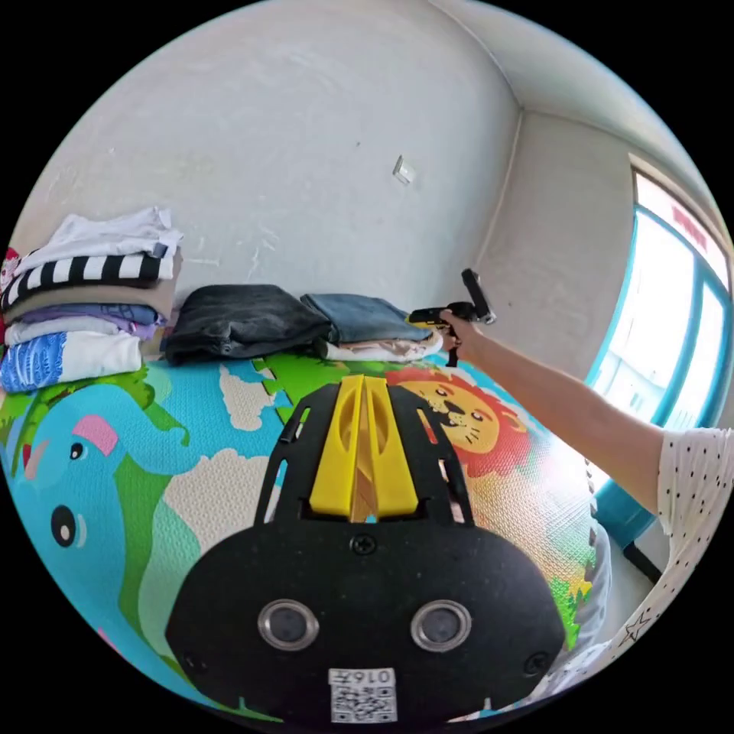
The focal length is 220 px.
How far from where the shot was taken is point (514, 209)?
1146mm

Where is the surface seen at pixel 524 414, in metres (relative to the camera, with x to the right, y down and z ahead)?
(0.461, 0.120, 0.533)

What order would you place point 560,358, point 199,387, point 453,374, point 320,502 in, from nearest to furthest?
1. point 320,502
2. point 199,387
3. point 453,374
4. point 560,358

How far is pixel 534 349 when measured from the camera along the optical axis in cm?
130.7

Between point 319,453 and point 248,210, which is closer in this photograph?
point 319,453

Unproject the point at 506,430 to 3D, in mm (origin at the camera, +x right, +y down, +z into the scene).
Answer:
(319, 130, 431)

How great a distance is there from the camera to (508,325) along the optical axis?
1.420 m

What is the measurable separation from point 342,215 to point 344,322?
1.521ft

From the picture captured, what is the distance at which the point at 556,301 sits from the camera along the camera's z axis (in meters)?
1.122

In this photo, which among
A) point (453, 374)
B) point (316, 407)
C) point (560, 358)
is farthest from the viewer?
point (560, 358)

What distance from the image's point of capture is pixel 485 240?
136.1 cm

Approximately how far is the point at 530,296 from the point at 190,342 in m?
1.851

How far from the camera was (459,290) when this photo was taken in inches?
59.46

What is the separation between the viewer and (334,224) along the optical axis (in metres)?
0.668

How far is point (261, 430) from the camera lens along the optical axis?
26.2 centimetres

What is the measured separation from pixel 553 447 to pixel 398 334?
1.721 ft

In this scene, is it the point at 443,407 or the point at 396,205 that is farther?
the point at 396,205

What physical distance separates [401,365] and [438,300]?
0.980 meters

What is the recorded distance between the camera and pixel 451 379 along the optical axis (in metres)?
0.611

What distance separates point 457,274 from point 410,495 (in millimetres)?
1628

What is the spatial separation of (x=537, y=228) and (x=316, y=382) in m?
1.866

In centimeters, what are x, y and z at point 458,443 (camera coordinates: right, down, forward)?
(15.7, 12.3, 35.0)

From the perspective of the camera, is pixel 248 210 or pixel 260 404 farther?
pixel 248 210
